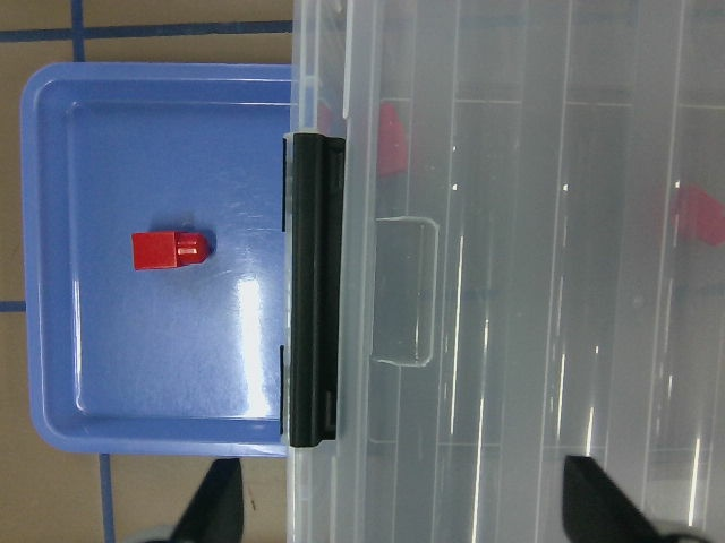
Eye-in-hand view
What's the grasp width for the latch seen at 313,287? 1.1 inches.
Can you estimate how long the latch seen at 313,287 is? 7.0 inches.
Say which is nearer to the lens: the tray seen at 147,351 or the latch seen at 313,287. The latch.
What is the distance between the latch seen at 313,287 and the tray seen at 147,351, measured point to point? 10.0 inches.
